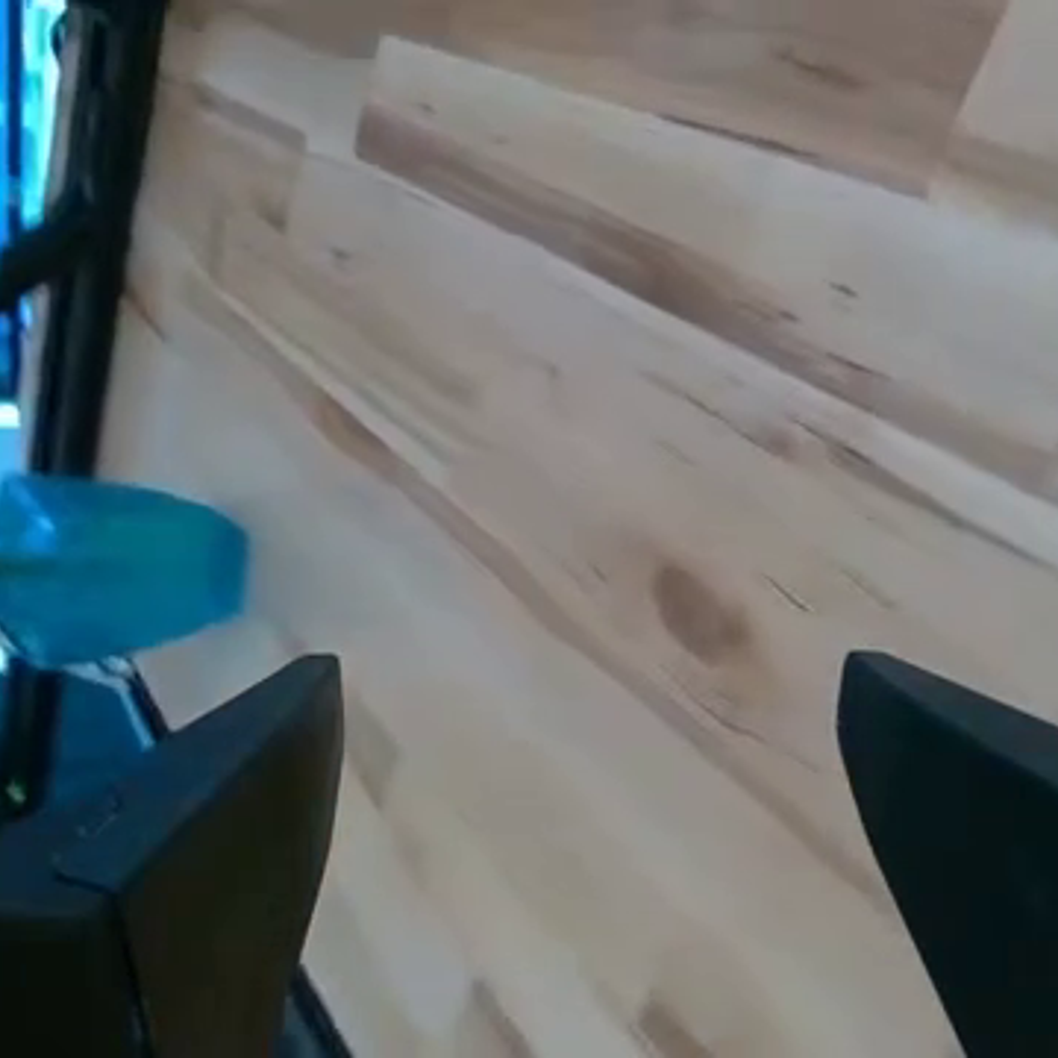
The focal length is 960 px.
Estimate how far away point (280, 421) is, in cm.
41.5
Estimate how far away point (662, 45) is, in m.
0.250
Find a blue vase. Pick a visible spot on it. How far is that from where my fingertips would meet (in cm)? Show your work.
Where the fingertips would meet: at (607, 693), depth ~ 10.9 cm
Blue vase: at (86, 565), depth ~ 39.7 cm
Ahead = object depth - fingertip depth = 39.7 - 10.9 = 28.8 cm
Right of the fingertips ~ -18.9 cm
Down from the fingertips ~ -0.4 cm
Straight-line distance = sqrt(ahead**2 + right**2 + down**2) = sqrt(28.8**2 + (-18.9)**2 + (-0.4)**2) = 34.5 cm
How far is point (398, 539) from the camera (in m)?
0.349
